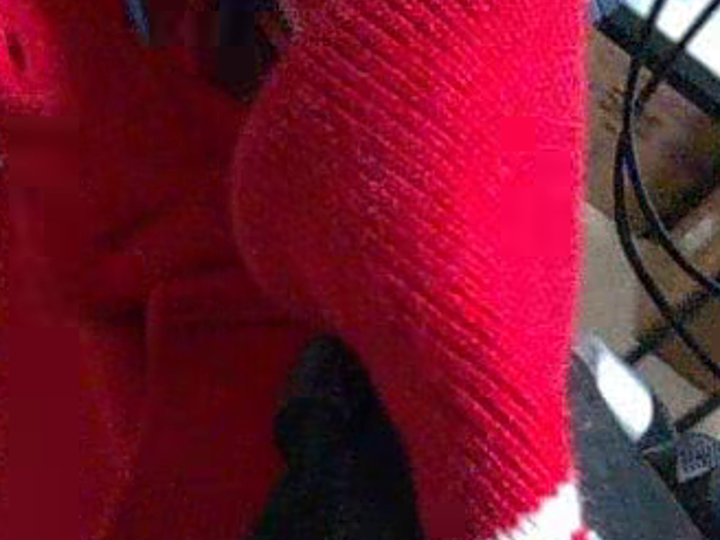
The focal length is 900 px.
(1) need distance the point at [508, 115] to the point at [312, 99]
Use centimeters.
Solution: approximately 1.4 cm
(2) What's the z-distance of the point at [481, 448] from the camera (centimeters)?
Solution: approximately 5.7 cm
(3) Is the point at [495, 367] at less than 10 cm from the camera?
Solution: yes
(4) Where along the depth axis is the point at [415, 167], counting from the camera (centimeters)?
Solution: approximately 5.9 cm
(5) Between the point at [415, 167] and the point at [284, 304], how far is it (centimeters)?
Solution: approximately 1.8 cm
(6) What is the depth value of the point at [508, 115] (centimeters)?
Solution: approximately 6.1 cm
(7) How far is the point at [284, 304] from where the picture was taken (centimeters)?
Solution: approximately 7.1 cm
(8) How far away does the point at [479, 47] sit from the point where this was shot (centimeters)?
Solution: approximately 6.1 cm
